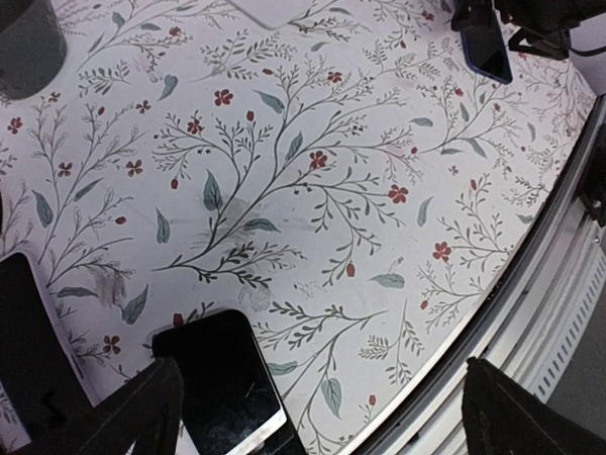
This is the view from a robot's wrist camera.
The phone at [483, 44], left or right of the fingertips, and how much? Tell me briefly.
=> Should be 20.7 cm right.
The dark mug at [45, 44], left or right of the fingertips, and how much? Tell me briefly.
=> Should be 22.8 cm left.
Looking down the gripper's axis, how far ahead of the tips is the phone at [483, 44]? Tell me briefly.
=> Approx. 36.5 cm.
How far is the phone at [483, 44] displaced vertically from the end effector's aim, in the end effector frame? Answer in a sentence.
=> I'd say 11.4 cm up.
Measured only along the gripper's pointing direction, how far away from the fingertips is the dark mug at [45, 44]? Tell me briefly.
=> Around 17.5 cm forward.
